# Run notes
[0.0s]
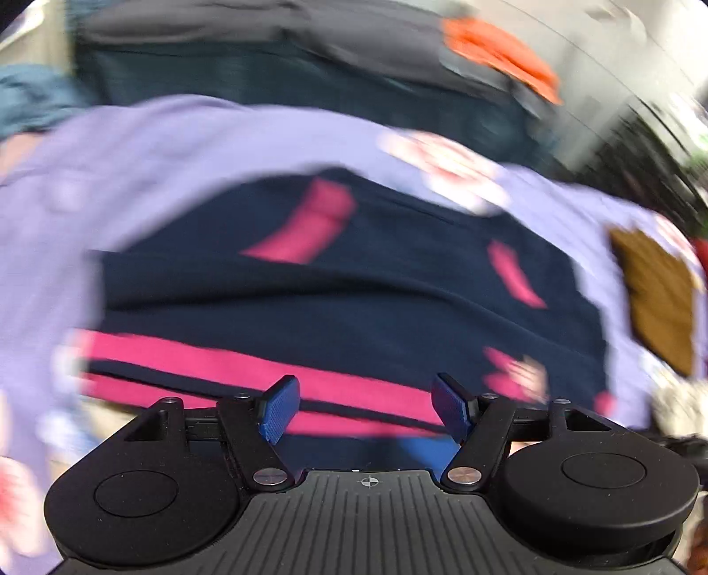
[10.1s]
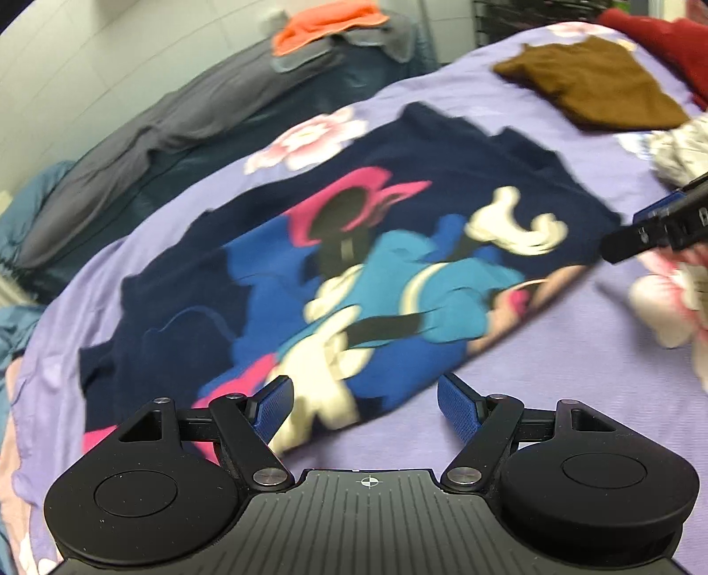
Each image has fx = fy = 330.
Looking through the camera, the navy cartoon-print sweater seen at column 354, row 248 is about 9in away.
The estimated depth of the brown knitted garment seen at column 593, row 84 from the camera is 10in.
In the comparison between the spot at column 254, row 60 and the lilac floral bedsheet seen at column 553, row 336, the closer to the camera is the lilac floral bedsheet seen at column 553, row 336.
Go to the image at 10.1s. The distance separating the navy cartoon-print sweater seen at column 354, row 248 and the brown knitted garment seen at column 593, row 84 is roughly 15in.
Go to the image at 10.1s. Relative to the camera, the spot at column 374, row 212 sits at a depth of 10in.
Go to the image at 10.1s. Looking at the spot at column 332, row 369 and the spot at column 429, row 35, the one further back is the spot at column 429, row 35.
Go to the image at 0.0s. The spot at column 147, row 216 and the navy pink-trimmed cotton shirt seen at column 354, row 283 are 7in apart.
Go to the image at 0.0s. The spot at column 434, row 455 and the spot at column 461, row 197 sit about 10in from each other.
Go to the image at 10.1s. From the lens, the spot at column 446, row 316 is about 7in away.
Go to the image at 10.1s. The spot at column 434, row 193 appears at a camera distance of 10in.
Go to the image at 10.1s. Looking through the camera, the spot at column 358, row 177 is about 11in away.
